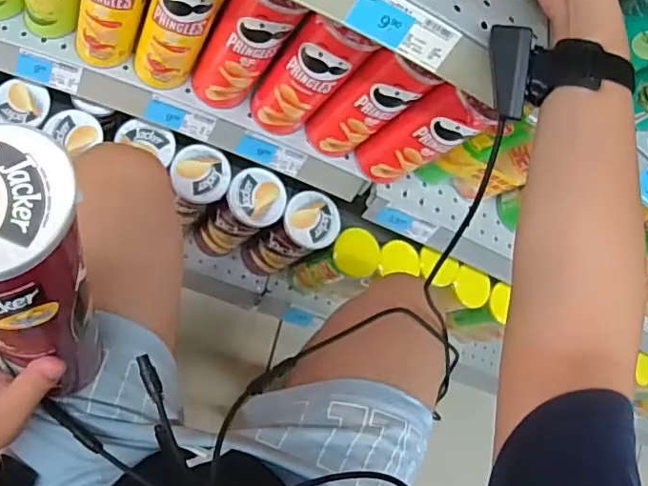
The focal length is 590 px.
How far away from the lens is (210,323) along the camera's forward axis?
1.010m

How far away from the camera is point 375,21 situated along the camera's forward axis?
1.341 feet

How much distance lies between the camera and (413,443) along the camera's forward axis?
555 mm

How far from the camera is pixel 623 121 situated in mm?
345

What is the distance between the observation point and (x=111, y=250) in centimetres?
46.2

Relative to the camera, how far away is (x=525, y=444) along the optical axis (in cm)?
30.0

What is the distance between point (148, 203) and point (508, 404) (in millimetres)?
341

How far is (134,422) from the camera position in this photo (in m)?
0.432

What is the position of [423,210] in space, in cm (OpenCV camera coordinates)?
(12.7, -4.2, 74.4)

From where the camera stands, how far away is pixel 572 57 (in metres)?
0.358

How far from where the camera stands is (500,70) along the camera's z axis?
0.391 meters

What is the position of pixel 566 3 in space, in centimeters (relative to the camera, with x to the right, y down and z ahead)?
(17.4, -17.3, 36.7)

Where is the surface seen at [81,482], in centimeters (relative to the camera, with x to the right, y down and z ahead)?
(-18.7, 18.3, 39.8)
